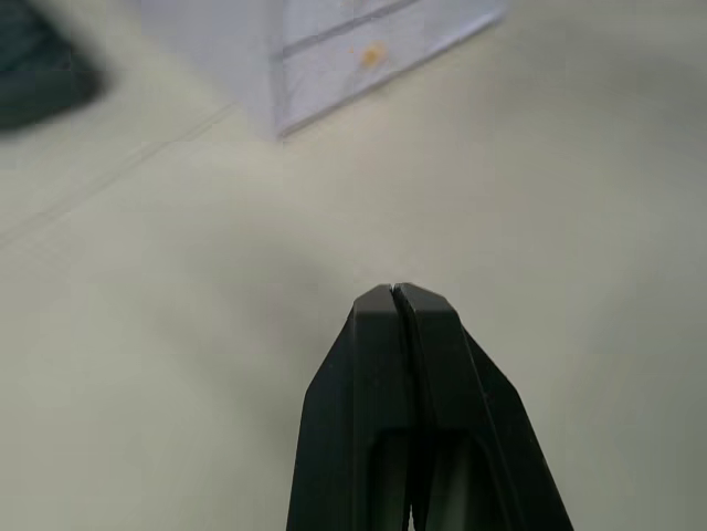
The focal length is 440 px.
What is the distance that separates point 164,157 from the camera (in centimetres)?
29.3

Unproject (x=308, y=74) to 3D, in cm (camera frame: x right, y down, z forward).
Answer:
(-2.8, -11.8, 27.3)

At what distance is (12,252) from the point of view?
0.248 m

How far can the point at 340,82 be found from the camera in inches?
11.71

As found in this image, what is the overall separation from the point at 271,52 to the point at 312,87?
4.6cm

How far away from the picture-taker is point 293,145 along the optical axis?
0.995 ft

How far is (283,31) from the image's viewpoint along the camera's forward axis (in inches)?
9.22

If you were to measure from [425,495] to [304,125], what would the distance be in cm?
28.9

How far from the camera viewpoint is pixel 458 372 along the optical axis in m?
0.064

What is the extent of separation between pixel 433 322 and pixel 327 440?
2.6 centimetres

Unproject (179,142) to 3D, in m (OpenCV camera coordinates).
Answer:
(-0.122, -0.084, 0.301)

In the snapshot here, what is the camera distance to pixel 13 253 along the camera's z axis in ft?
0.812

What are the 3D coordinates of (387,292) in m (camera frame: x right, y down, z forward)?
(0.007, 0.006, 0.088)

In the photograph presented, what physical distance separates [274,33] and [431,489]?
237 millimetres

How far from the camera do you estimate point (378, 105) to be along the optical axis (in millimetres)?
334

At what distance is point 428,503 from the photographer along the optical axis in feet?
0.205

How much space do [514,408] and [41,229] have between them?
290mm
